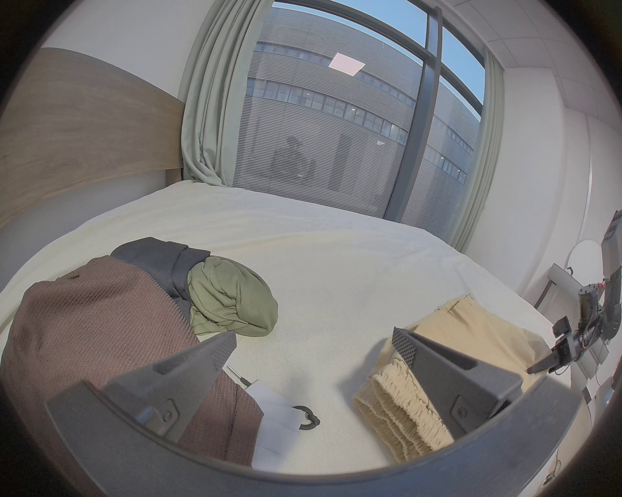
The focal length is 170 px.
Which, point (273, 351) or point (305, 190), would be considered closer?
point (273, 351)

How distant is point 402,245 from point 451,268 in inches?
9.13

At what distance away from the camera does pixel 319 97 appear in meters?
0.888

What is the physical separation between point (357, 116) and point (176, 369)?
143.9 cm

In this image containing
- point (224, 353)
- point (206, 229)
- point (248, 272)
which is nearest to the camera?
point (224, 353)

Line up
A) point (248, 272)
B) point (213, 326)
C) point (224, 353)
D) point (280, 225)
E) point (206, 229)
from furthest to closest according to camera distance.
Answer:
point (280, 225) → point (206, 229) → point (248, 272) → point (213, 326) → point (224, 353)

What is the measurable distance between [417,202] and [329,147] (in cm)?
90.0

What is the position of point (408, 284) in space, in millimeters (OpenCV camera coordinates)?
(238, 86, 369)

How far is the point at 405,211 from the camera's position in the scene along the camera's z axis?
131.8cm

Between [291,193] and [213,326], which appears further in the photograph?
[291,193]

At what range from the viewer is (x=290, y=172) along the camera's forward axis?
109.2cm

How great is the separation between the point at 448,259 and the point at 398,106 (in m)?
1.243

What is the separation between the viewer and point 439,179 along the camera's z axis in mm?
1256

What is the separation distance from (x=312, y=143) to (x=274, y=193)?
0.437m

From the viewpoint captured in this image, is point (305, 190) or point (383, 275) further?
point (305, 190)

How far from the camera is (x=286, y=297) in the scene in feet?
0.815

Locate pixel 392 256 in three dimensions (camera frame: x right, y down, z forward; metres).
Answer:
(0.265, 0.023, 0.511)

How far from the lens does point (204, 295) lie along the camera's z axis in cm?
16.7

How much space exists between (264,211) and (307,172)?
0.664 metres

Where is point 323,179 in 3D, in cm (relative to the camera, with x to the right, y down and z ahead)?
(9.1, -51.3, 116.9)

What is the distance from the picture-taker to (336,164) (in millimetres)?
1140

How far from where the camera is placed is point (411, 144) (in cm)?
110.6

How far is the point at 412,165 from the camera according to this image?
112.5 cm
